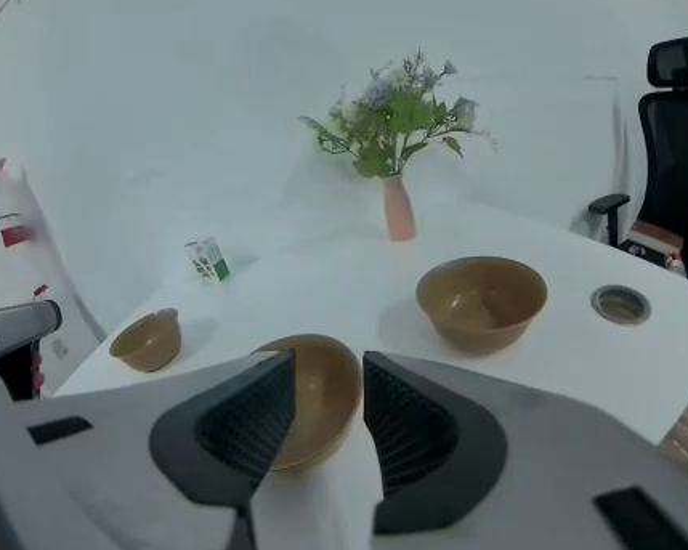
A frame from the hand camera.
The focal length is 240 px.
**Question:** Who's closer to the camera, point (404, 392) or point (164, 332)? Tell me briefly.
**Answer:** Looks like point (404, 392).

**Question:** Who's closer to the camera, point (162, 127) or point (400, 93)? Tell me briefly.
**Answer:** Looks like point (400, 93).

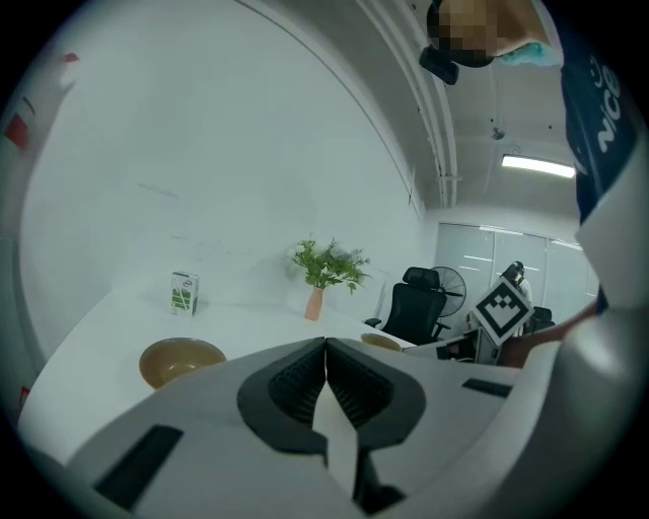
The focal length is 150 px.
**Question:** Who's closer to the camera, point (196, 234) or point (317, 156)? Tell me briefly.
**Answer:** Looks like point (196, 234).

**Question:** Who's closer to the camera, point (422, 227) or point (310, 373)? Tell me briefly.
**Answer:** Looks like point (310, 373).

